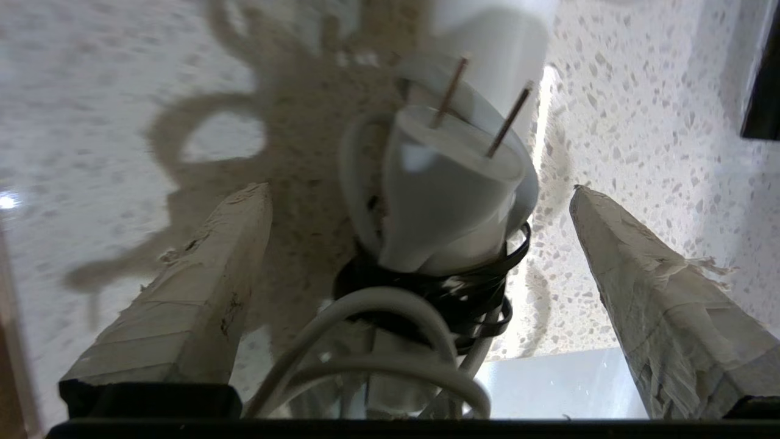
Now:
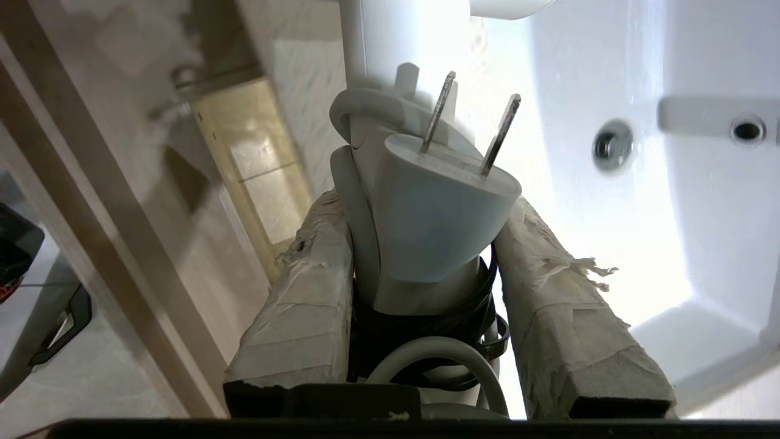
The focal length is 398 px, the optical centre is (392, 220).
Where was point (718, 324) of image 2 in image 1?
out of view
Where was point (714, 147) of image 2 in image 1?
out of view
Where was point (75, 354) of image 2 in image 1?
out of view
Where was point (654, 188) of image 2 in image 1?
out of view
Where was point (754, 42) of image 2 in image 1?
out of view
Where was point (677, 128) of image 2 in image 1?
out of view
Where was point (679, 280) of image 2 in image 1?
out of view
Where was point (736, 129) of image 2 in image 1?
out of view
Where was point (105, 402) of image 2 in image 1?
out of view
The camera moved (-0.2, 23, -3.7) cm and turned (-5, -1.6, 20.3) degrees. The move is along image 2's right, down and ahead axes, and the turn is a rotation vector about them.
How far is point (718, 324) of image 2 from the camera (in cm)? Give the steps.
Same point in image 1: out of view, so can't triangulate
Depth by eye ≈ 50.0 cm
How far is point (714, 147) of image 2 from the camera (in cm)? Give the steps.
Same point in image 1: out of view, so can't triangulate
Depth by eye ≈ 44.5 cm
